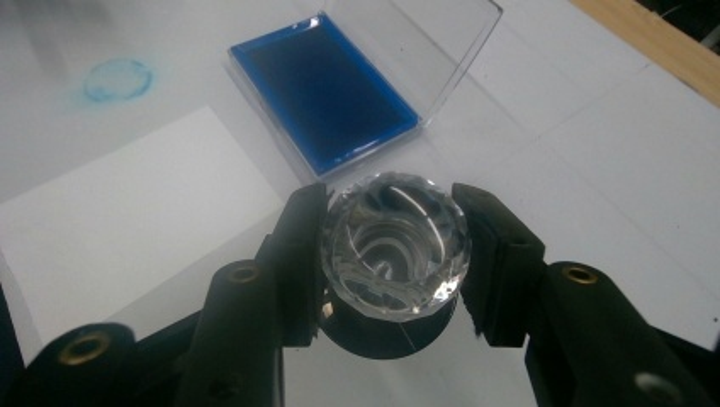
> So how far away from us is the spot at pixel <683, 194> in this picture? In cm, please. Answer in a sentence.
The spot at pixel <683, 194> sits 26.2 centimeters from the camera.
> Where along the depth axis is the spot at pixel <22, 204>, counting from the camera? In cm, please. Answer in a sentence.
The distance from the camera to the spot at pixel <22, 204> comes out to 23.0 centimeters.
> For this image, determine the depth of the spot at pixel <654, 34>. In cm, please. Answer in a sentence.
Along the camera's viewing axis, the spot at pixel <654, 34> is 37.1 centimeters out.
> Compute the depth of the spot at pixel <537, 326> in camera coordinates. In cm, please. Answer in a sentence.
The spot at pixel <537, 326> is at a depth of 7.3 centimeters.
